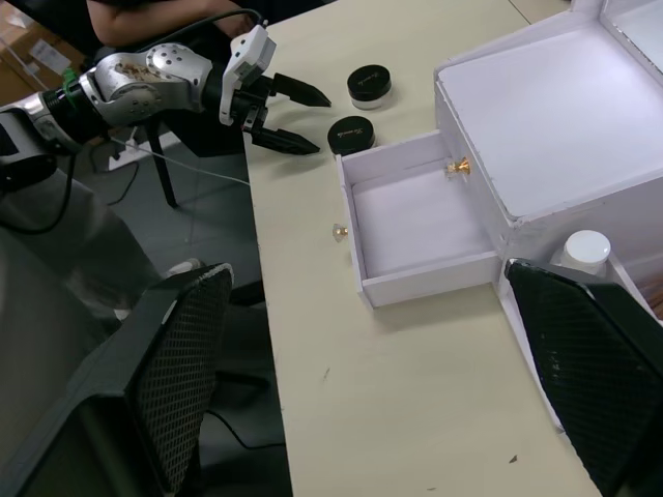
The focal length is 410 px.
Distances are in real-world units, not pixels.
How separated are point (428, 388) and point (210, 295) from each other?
0.275 metres

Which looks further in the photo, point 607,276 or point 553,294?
point 607,276

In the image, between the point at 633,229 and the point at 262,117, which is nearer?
the point at 633,229

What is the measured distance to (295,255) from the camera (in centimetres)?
41.4

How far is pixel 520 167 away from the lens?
0.266 m

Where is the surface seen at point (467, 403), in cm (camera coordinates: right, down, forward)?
(10.4, 12.2, 31.0)

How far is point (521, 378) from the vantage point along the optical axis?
311 millimetres

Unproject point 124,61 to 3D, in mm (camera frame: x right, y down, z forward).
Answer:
(-208, -183, 404)

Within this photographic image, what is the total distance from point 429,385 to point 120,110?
15.58 inches

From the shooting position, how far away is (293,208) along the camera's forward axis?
1.460 feet

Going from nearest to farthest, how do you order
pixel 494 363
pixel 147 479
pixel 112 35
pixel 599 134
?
pixel 147 479 < pixel 599 134 < pixel 494 363 < pixel 112 35

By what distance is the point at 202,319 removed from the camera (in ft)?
0.275

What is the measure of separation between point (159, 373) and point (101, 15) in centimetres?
111.3

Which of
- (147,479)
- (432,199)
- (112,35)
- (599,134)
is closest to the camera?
(147,479)

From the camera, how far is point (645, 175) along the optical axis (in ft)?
0.775

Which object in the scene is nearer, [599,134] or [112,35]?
[599,134]

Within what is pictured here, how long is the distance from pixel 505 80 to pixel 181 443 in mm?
326

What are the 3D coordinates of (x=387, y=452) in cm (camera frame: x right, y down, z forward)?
(4.2, 15.9, 30.7)

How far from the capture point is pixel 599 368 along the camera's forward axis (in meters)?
0.069

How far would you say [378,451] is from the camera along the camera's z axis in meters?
0.309

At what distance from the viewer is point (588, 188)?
0.244 m

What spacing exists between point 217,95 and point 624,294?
43.2 cm

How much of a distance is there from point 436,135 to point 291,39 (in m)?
0.346
